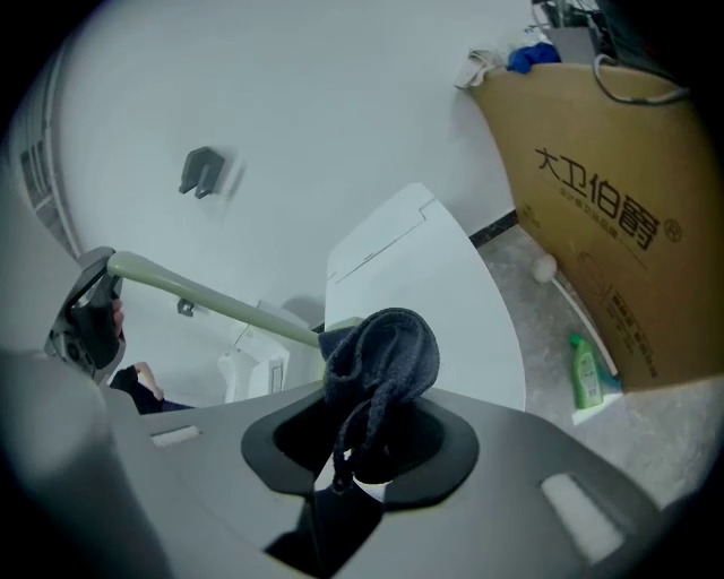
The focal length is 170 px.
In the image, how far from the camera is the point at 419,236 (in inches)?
13.42

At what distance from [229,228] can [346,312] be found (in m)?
0.693

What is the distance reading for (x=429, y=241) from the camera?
31.6 centimetres

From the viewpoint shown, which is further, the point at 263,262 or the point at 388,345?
the point at 263,262

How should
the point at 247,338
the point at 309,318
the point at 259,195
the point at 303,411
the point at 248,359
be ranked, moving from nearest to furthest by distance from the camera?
the point at 303,411
the point at 259,195
the point at 247,338
the point at 309,318
the point at 248,359

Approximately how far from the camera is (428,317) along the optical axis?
0.847ft

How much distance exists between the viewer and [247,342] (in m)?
0.817

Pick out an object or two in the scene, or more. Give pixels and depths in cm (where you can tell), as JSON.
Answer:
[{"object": "handle", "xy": [204, 296]}, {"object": "bunched cloth", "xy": [380, 351], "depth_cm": 8.7}]

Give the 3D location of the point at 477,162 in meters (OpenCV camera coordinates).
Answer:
(0.417, -0.479, 0.449)

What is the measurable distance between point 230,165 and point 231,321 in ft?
4.137

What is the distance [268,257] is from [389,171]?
0.662 m

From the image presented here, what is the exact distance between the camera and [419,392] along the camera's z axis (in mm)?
73

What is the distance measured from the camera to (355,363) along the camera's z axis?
8.1cm

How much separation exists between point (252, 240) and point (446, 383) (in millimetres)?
871

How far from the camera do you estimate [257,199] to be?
1.791 ft

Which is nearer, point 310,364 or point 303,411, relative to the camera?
point 303,411

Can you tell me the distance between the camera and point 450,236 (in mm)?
283

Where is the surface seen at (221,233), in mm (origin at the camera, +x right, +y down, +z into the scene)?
(-657, -289, 638)
